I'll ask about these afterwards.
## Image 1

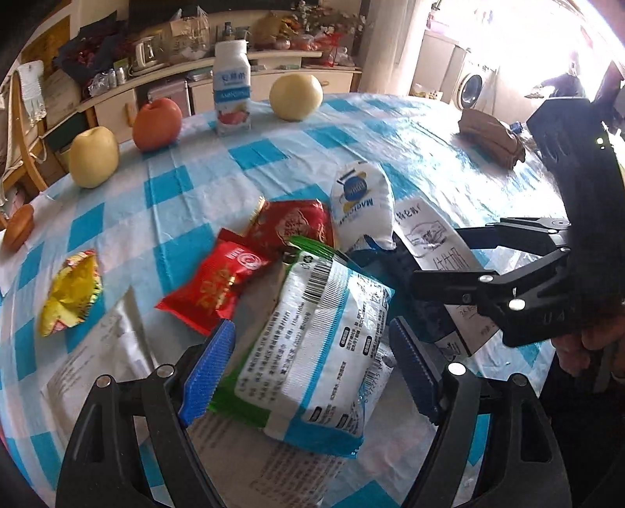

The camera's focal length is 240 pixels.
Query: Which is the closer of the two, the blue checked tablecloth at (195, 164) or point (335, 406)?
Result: Going with point (335, 406).
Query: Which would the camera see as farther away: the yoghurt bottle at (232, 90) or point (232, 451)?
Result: The yoghurt bottle at (232, 90) is further away.
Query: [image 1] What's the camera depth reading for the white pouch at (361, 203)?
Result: I'd estimate 17.0 centimetres.
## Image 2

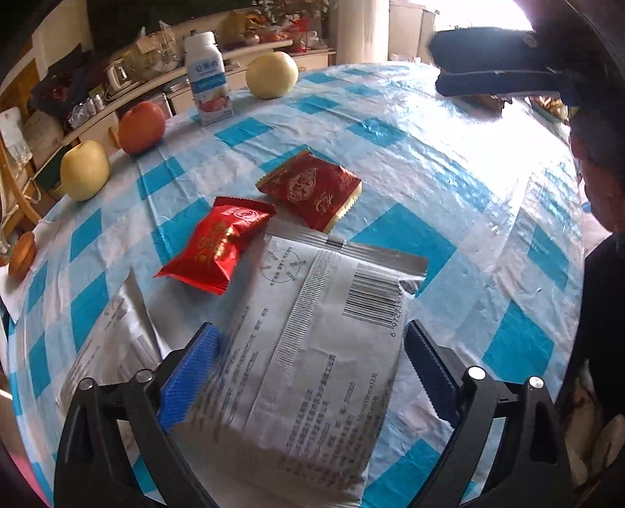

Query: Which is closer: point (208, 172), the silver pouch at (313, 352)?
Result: The silver pouch at (313, 352) is the nearer one.
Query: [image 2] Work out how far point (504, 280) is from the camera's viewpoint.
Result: 13.3 centimetres.
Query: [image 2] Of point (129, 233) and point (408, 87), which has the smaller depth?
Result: I'd say point (129, 233).
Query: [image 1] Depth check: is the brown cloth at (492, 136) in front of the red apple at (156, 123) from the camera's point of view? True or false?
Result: false
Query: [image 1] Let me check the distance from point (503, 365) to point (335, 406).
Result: It comes to 16.2 centimetres.
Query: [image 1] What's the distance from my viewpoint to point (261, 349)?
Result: About 9.8 centimetres from the camera.
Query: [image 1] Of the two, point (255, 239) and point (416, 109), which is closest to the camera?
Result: Point (255, 239) is nearer the lens.
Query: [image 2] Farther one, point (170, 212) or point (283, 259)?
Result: Point (170, 212), it's more distant.
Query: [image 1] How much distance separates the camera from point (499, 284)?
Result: The camera is 8.4 centimetres from point (499, 284).
